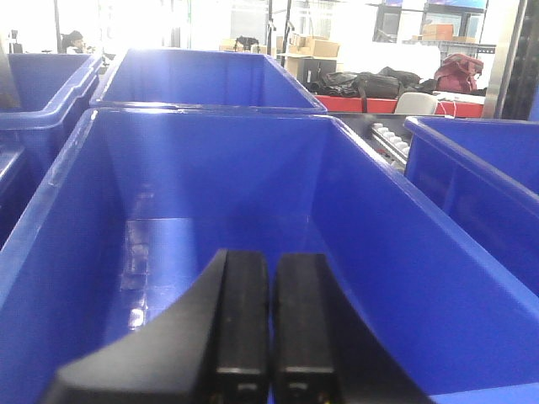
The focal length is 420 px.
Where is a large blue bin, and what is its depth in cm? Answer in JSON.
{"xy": [163, 77], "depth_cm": 97.2}
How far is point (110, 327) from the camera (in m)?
0.436
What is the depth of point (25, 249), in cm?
28.0
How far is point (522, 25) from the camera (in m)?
0.946
